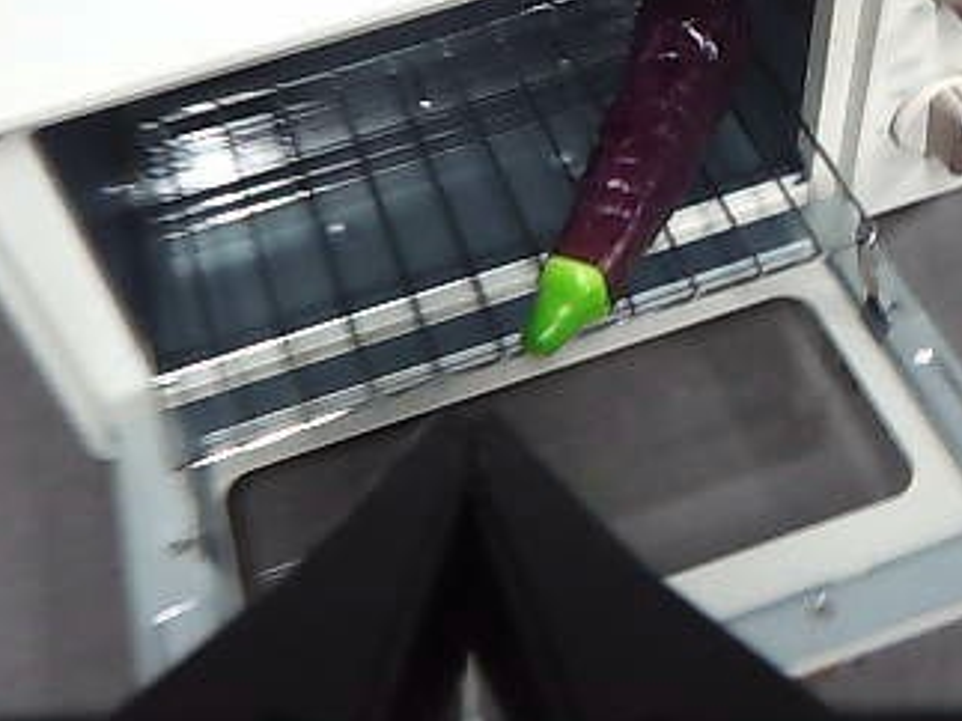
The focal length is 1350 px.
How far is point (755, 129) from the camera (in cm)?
53.5
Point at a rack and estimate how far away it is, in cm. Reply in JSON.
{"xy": [329, 239], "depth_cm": 55.8}
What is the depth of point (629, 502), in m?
0.499
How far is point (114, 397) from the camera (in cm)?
47.4
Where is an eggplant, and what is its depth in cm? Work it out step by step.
Pixel: (692, 19)
Opposite edges: (593, 148), (688, 183)
Span in pixels = √((688 - 593)² + (183 - 148)²) = 101 px
Actual span ≈ 3.5 cm
Distance = focal length × actual span / span in pixels = 1350 × 3.5 / 101 = 46.8 cm
